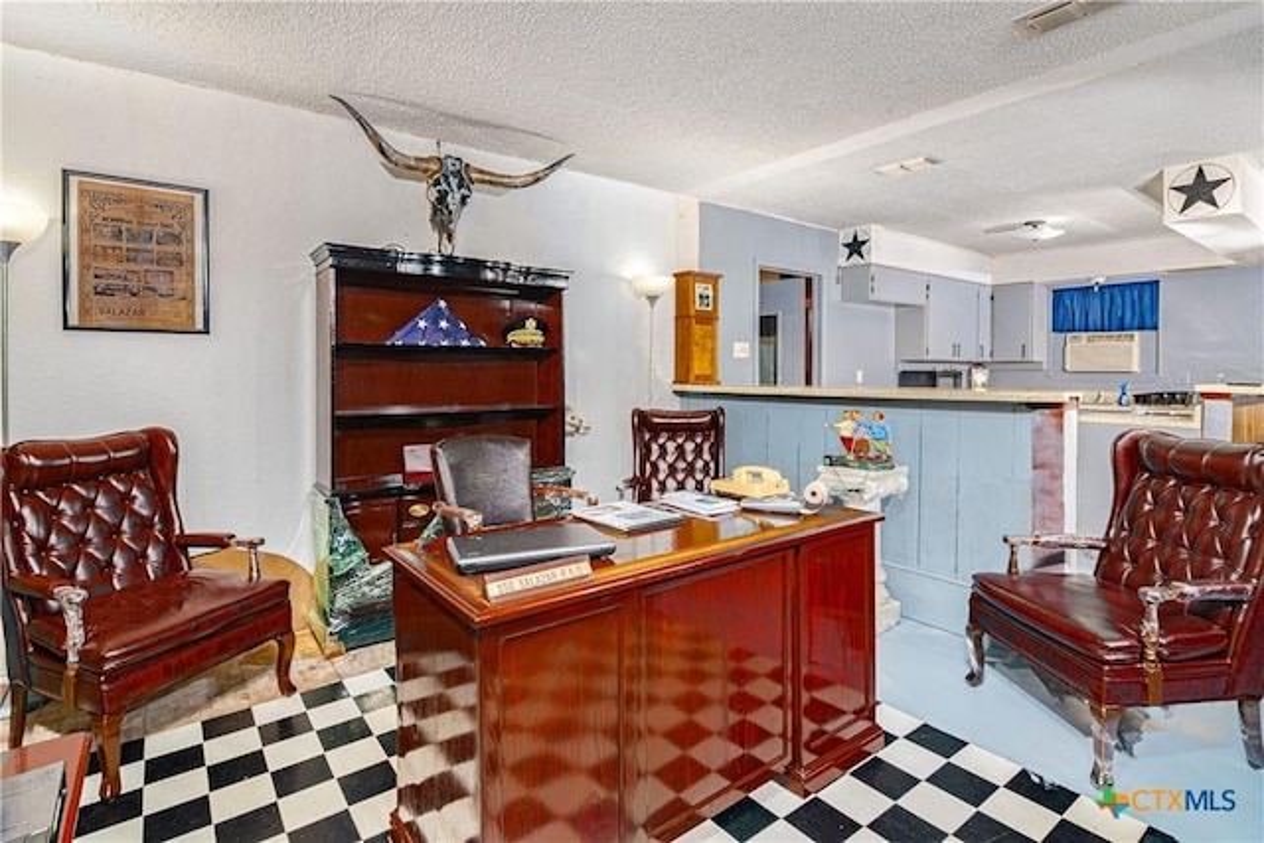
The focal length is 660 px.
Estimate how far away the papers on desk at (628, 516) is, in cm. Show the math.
Endpoints: (573, 517), (684, 518)
Real size ≈ 35.6 cm
Apparent size = √((684 − 573)² + (518 − 517)²) = 111 px
Distance from the camera = focal length × real size / apparent size = 660 × 35.6 / 111 = 211.7 cm
